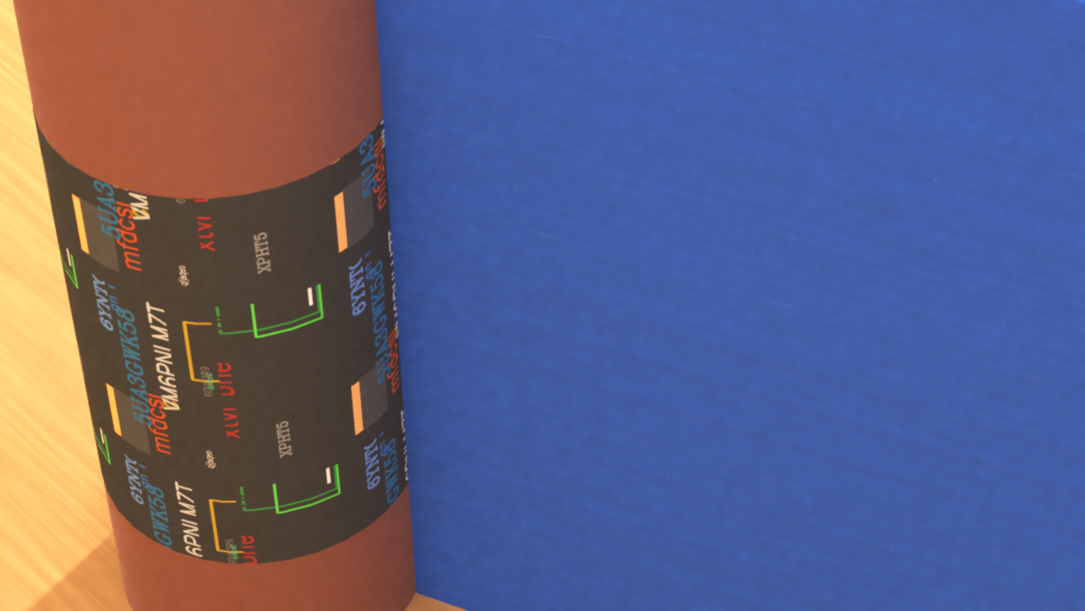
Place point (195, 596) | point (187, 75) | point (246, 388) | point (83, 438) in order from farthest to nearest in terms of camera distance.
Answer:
point (83, 438) → point (195, 596) → point (246, 388) → point (187, 75)

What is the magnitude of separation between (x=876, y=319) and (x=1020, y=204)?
0.150ft

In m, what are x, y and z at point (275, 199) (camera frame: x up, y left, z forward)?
(0.021, 0.053, 0.519)

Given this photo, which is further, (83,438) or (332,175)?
(83,438)

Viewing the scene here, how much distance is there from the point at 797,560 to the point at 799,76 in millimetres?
133

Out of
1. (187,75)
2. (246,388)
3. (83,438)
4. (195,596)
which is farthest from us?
(83,438)

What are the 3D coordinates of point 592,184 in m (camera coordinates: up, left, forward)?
(0.024, -0.010, 0.520)

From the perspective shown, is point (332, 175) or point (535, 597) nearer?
point (332, 175)

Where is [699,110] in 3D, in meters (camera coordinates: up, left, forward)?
(0.037, -0.030, 0.495)

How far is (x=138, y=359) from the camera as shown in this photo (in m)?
0.552

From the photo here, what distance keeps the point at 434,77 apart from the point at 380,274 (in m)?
0.055

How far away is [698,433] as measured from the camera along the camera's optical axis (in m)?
0.554

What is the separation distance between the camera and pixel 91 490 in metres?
0.662

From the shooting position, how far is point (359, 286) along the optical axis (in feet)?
1.804

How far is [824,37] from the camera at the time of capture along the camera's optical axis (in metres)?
0.471

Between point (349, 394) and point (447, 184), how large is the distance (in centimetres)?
5.8

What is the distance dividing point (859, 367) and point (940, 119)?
6.8 cm

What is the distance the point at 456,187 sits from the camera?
0.537m

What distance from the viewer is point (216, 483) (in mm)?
572

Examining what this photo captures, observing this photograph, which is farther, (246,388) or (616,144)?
(246,388)

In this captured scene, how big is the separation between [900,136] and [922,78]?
0.58 inches

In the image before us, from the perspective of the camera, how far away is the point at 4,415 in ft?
2.236

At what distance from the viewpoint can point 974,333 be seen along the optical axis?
0.502m
